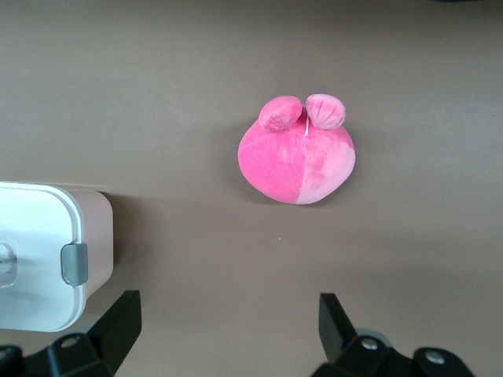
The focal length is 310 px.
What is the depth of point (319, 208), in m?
0.574
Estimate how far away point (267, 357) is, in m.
0.614
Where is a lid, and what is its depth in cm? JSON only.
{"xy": [42, 247], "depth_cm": 46.2}
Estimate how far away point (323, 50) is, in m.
0.544
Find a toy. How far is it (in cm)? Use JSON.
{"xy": [295, 153], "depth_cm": 42.8}
